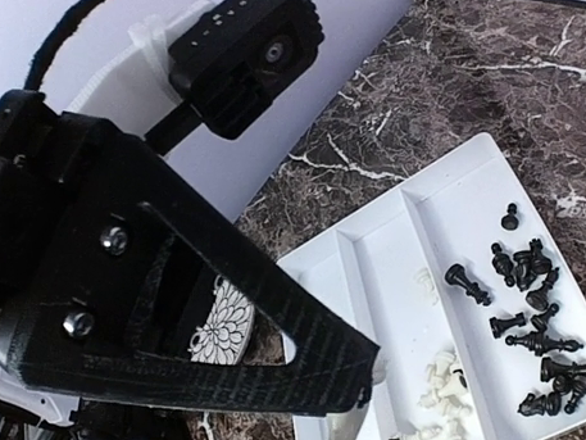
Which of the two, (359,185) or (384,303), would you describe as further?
(359,185)

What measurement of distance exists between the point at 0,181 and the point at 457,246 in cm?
36.6

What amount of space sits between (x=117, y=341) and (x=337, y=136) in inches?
20.31

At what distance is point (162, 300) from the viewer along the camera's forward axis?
0.123 metres

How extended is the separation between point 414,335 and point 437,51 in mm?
373

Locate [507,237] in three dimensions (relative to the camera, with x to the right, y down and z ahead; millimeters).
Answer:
(183, 14, 346)

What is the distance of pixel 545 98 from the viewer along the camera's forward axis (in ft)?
1.259

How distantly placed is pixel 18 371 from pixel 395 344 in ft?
1.113

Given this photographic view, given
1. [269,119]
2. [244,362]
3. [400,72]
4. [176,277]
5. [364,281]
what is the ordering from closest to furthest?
[176,277] < [364,281] < [244,362] < [400,72] < [269,119]

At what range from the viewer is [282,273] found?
0.304ft

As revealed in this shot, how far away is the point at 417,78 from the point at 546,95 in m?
0.185

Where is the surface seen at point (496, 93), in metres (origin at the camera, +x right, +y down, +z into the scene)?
(0.220, -0.141, 0.431)

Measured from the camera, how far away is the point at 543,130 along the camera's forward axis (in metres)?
0.370

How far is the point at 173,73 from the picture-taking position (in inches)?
5.04

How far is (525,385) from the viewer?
27.7cm

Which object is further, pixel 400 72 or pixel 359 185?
pixel 400 72

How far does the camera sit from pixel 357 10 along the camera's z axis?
2.150 ft

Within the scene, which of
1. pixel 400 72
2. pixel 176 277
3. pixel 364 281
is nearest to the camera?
pixel 176 277

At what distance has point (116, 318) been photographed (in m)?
0.097

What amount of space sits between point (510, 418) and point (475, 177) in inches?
8.93

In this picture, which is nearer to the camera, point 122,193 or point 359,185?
point 122,193

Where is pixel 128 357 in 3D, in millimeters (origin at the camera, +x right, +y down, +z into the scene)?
(-37, 30, 90)

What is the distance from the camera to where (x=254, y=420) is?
0.443 m
